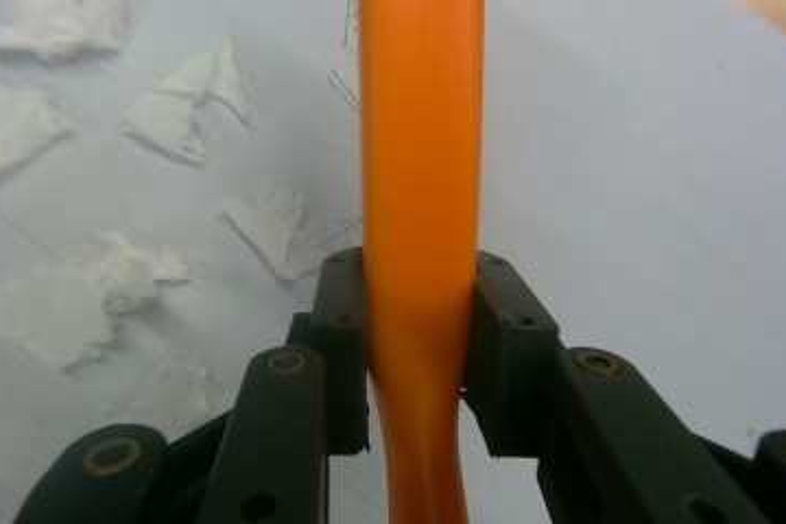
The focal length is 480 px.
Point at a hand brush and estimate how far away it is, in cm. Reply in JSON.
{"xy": [422, 164], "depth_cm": 8.2}
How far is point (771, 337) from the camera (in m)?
0.210
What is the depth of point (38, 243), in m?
0.192
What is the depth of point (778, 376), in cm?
20.6
